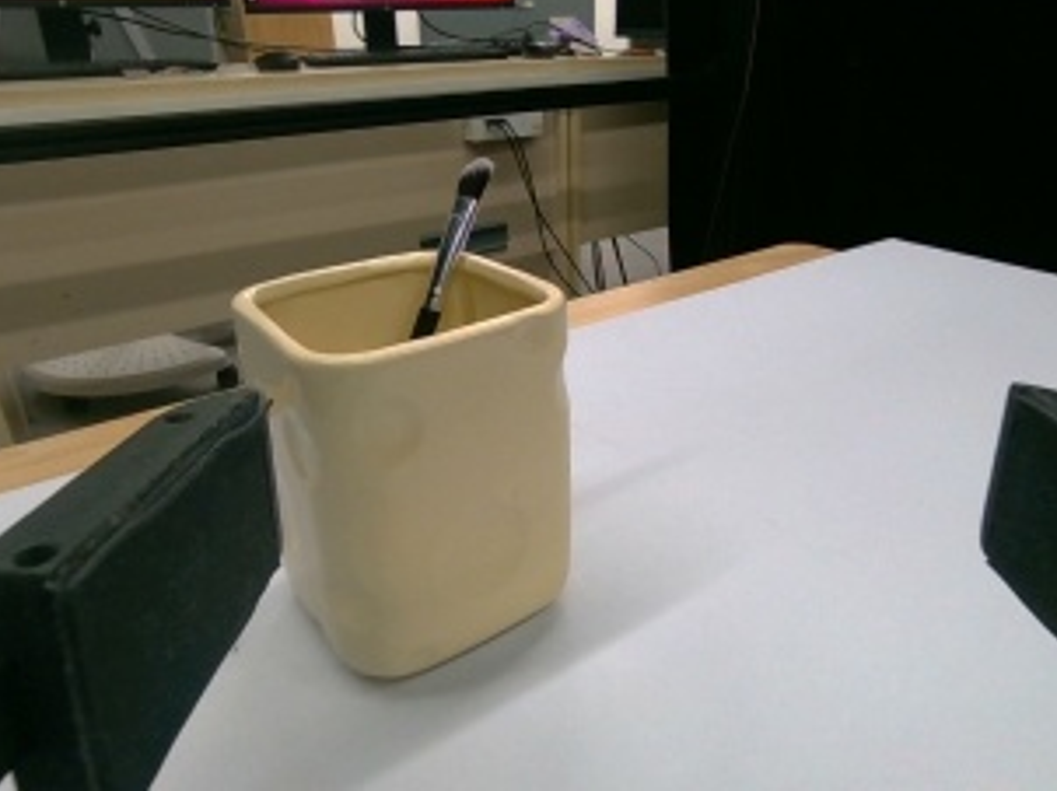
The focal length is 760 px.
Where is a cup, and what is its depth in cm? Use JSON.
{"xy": [407, 467], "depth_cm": 20.0}
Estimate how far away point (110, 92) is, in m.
1.142
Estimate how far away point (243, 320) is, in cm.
21.8
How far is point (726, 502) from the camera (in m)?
0.315
